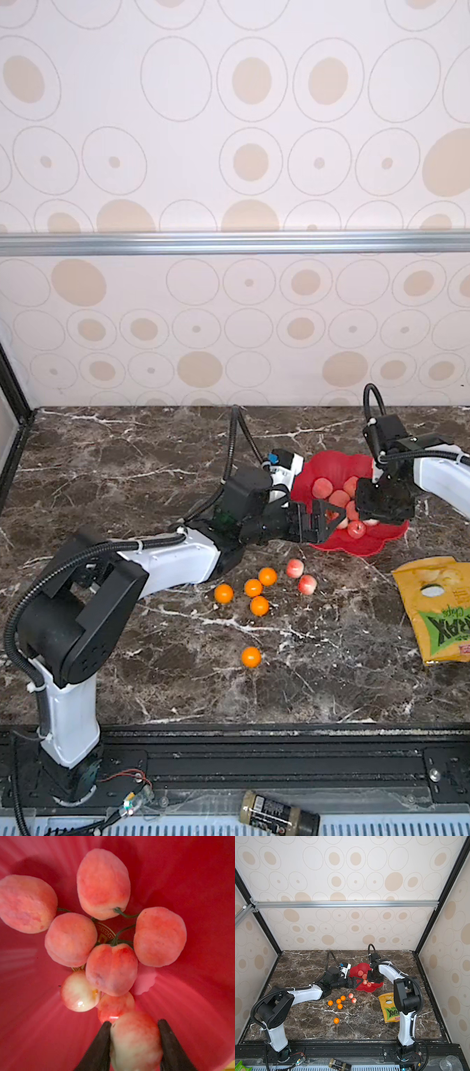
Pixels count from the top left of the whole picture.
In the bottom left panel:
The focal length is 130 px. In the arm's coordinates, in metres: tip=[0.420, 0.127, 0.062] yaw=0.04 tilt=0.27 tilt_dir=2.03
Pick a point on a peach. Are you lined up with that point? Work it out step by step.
Peach: at (134, 1041)
Going straight down, the gripper lands at: (135, 1028)
Gap right in the image ≈ 0.002 m
Gap up in the image ≈ 0.011 m (measured in the arm's xy plane; from this camera angle, the point appears below the landing spot)
Image right, in the arm's axes = (cos(yaw), sin(yaw)) = (cos(0.04), sin(0.04)) = (0.999, 0.040)
Image up, in the arm's axes = (-sin(yaw), cos(yaw)) = (-0.040, 0.999)
Move = gap right × image right + gap up × image up = 0.002 × (0.999, 0.040) + 0.011 × (-0.040, 0.999) = (0.002, 0.011) m
New position = tip + move = (0.420, 0.127) + (0.002, 0.011) = (0.422, 0.138) m
Distance to move = √(0.002² + 0.011²) = 0.011 m
Lined up (within 0.02 m)? 0.011 < 0.02, so yes
